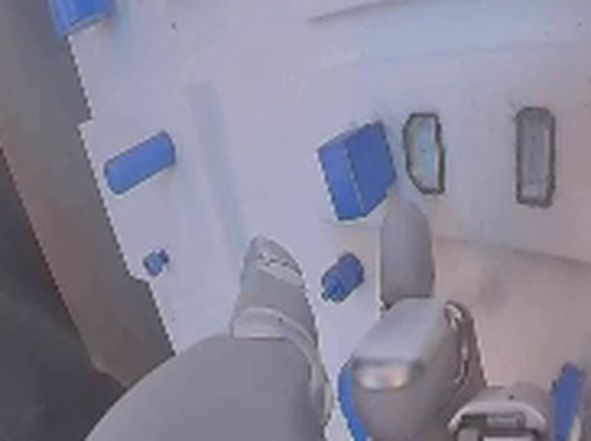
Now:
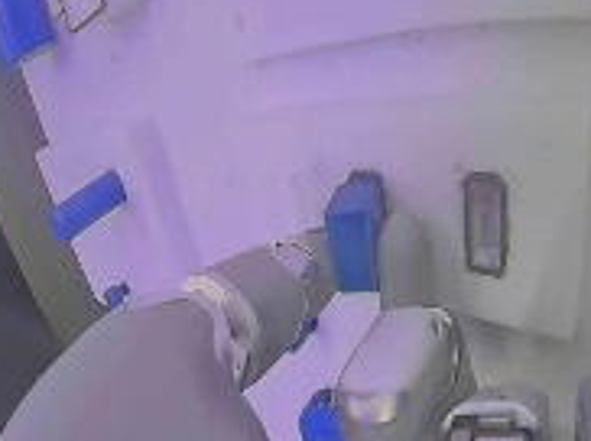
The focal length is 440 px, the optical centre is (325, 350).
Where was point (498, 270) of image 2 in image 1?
[545, 201]
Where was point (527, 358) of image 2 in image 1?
[569, 284]
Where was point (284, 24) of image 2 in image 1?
out of view
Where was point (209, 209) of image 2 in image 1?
[261, 166]
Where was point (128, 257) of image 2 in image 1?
[172, 220]
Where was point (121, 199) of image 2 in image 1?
[171, 160]
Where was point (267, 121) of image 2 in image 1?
[329, 73]
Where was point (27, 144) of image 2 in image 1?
[68, 116]
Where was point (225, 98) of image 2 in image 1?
[288, 55]
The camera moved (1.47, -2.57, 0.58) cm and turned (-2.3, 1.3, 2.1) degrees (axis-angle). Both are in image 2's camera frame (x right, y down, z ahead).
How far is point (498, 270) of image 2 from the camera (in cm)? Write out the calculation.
Same point in image 1: (545, 201)
Lens distortion: too large to triangulate
Depth ≈ 11.4 cm
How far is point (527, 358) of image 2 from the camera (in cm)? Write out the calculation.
Same point in image 1: (569, 284)
Lens distortion: too large to triangulate
Depth ≈ 13.1 cm
